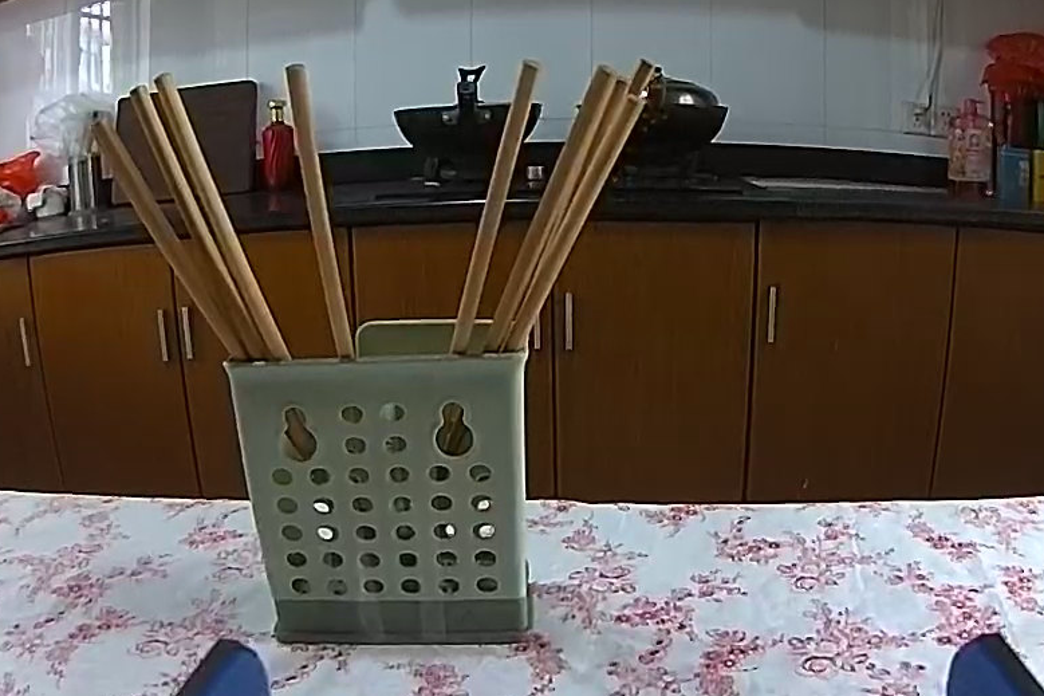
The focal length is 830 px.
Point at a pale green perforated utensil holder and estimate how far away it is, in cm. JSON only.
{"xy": [386, 461], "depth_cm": 34.5}
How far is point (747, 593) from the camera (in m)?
0.427
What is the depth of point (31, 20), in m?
1.719
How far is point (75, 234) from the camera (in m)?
1.394
